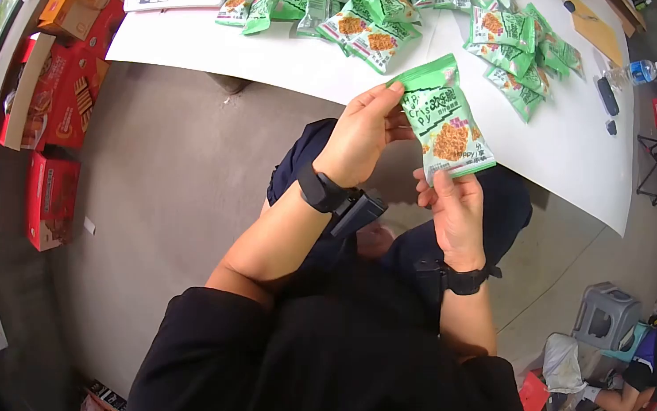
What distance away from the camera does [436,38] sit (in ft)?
1.37

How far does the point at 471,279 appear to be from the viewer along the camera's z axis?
0.30m

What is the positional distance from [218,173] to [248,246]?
66.6cm

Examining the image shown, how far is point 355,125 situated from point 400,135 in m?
0.08

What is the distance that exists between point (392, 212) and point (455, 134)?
61.0 centimetres

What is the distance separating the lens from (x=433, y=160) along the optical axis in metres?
0.28

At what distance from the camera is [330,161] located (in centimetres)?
27.6

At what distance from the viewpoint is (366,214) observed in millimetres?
293

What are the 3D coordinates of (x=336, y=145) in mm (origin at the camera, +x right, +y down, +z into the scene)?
(8, -61, 274)

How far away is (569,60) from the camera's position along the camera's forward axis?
14.95 inches

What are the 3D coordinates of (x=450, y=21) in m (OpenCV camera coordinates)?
(0.231, -0.370, 0.413)

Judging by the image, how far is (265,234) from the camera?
0.993ft

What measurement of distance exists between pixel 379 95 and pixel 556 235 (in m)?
1.15

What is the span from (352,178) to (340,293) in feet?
0.58

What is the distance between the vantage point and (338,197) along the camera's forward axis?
292 mm

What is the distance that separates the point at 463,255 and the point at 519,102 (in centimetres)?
34.2

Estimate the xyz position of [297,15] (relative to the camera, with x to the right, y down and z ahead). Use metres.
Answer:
(-0.073, -0.363, 0.431)

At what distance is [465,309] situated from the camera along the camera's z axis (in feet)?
1.02
